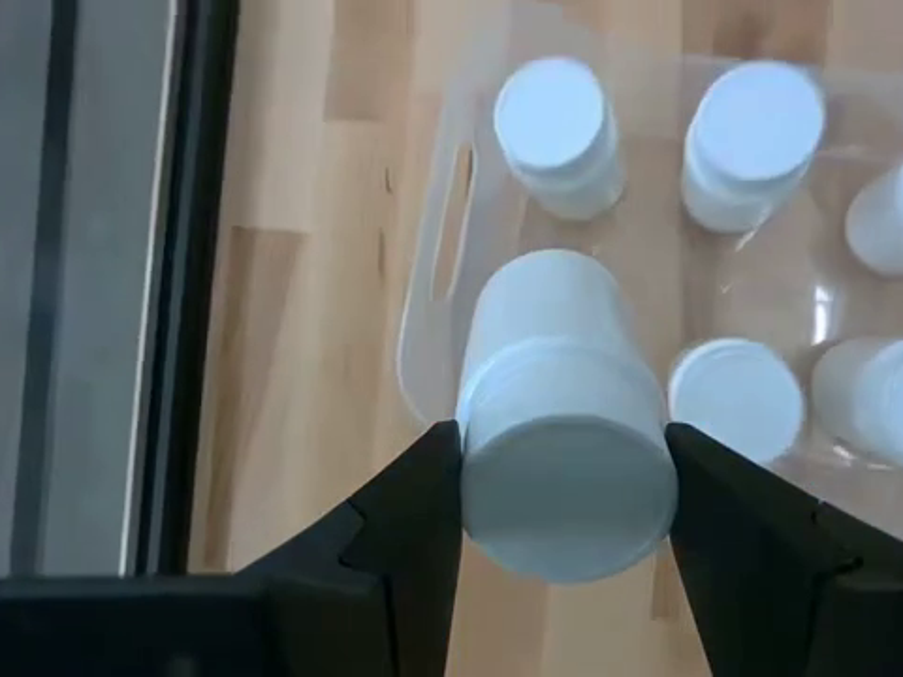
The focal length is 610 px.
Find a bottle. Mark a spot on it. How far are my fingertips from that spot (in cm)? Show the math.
Where the fingertips would meet: pixel (564, 450), depth ≈ 11.0 cm
Bottle: pixel (755, 132), depth ≈ 17.9 cm
Ahead = object depth − fingertip depth = 17.9 − 11.0 = 6.9 cm
Right of the fingertips ≈ 6.3 cm
Down from the fingertips ≈ -8.2 cm
Distance = √(ahead² + right² + down²) = √(6.9² + 6.3² + (-8.2)²) = 12.4 cm
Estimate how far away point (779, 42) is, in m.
0.25
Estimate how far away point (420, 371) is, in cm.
28.6
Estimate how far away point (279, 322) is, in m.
0.30
